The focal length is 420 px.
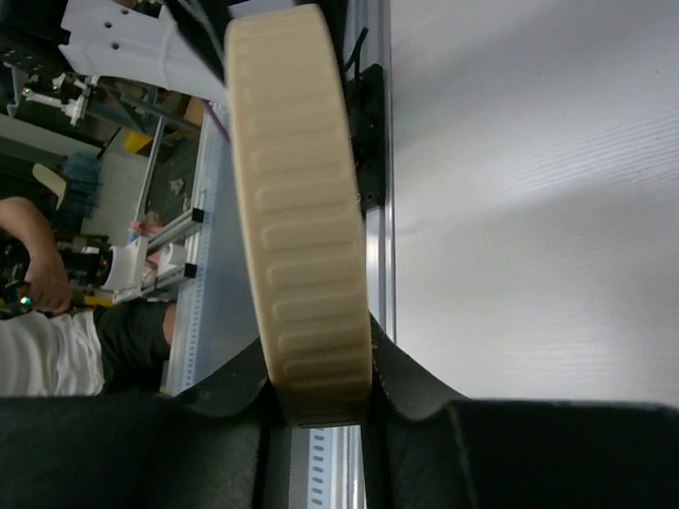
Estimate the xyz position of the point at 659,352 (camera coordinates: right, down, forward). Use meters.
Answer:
(0.206, 0.061, 0.264)

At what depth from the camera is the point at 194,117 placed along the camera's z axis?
2897 millimetres

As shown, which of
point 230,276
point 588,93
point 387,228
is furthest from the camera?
point 230,276

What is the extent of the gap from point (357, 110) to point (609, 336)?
37.6cm

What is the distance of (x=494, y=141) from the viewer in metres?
0.390

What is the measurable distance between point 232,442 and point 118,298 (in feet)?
3.712

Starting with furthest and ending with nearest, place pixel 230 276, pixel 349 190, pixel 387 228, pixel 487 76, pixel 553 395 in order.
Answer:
pixel 230 276, pixel 387 228, pixel 487 76, pixel 553 395, pixel 349 190

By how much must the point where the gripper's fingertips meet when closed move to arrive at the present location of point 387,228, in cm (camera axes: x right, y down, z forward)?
(5.8, -5.4, 32.2)

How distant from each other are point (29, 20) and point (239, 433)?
46.0 centimetres

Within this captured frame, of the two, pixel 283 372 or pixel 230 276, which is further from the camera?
pixel 230 276

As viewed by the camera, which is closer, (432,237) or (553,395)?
(553,395)

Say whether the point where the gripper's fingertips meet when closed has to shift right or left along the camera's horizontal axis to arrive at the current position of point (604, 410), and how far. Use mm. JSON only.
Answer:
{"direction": "right", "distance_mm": 26}

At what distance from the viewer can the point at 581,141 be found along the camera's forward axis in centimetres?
32.9

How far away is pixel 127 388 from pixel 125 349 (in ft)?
0.364

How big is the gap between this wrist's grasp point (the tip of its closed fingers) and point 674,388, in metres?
0.244

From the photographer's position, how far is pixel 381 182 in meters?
0.485

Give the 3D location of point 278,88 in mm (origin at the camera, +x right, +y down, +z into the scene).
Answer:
(-11, -30, 74)

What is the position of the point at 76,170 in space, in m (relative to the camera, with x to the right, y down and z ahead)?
(-3.333, -1.118, 5.226)

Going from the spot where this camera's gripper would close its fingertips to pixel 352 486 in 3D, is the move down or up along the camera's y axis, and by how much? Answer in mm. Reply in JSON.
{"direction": "down", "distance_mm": 217}

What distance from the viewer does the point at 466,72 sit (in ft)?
1.421

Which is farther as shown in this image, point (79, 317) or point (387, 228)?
point (79, 317)

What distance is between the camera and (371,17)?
0.580 meters

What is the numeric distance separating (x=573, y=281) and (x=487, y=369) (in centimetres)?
9.9

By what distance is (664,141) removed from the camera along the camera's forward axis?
28.6cm

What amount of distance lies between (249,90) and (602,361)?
31.0 centimetres

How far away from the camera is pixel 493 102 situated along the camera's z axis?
15.75 inches

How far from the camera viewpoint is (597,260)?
30.3cm
